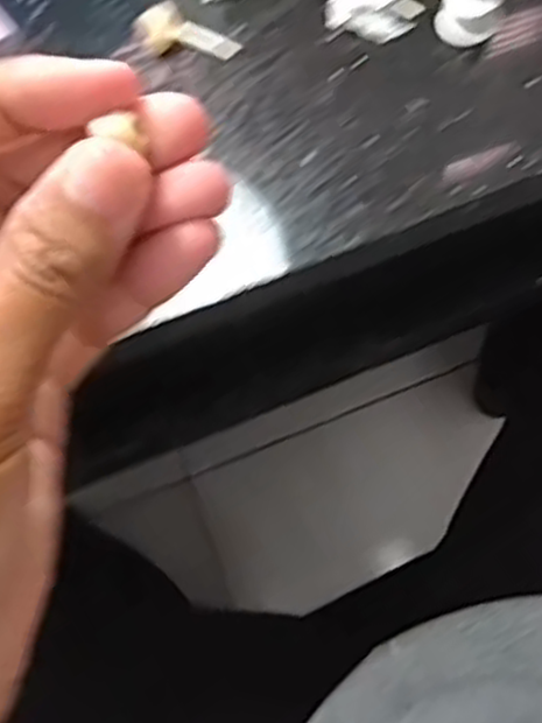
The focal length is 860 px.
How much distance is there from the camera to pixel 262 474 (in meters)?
0.996

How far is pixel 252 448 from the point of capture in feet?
3.264

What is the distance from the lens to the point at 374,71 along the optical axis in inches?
11.71

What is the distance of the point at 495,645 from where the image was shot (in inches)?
18.60

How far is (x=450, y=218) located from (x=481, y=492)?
32.0 centimetres

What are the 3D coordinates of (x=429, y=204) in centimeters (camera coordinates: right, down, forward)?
(5.4, -5.3, 28.1)

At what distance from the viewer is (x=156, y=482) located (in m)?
0.946

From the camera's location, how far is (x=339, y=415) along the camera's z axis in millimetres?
1007

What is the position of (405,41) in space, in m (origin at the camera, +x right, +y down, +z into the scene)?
(0.049, -0.116, 0.297)

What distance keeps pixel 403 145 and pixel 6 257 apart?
0.171 metres

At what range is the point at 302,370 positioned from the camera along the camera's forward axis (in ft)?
1.309

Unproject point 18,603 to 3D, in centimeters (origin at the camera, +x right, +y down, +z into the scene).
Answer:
(-4.9, 4.7, 17.8)

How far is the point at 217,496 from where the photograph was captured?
98.7cm

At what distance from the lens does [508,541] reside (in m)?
0.555

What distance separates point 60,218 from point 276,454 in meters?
0.851
